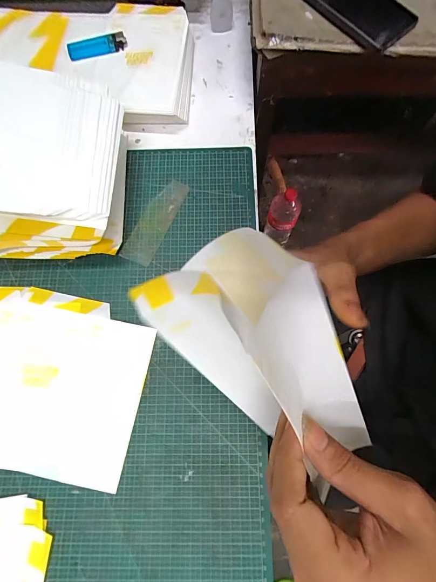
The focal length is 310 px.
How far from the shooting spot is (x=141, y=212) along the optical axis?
416mm

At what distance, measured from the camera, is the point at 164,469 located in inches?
12.98

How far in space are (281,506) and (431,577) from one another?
76 millimetres

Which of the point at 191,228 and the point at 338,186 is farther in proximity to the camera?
the point at 338,186

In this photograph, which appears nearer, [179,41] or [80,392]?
[80,392]

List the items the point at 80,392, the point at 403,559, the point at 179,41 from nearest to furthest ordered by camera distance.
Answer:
the point at 403,559
the point at 80,392
the point at 179,41

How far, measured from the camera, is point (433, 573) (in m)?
0.149

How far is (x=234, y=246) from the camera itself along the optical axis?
220 mm

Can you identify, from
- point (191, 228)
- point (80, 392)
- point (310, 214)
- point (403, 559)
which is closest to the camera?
point (403, 559)

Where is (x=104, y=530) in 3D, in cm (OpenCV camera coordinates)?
(-11.4, 24.1, 31.6)

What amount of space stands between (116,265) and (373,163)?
1056 millimetres

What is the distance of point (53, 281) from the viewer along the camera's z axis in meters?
0.394

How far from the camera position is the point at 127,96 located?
1.514ft

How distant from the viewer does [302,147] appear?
0.909 metres

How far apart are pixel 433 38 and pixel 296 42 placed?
166 millimetres

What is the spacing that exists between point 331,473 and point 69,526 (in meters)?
0.294

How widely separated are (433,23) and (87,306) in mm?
548

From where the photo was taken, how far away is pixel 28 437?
13.47 inches

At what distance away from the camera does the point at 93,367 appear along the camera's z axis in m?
0.365

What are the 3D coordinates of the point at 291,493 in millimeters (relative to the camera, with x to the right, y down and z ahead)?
(36, 100, 155)

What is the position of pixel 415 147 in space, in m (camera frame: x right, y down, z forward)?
(0.656, -0.475, 1.042)

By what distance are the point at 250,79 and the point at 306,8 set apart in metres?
0.119

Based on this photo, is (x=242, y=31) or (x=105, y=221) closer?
(x=105, y=221)
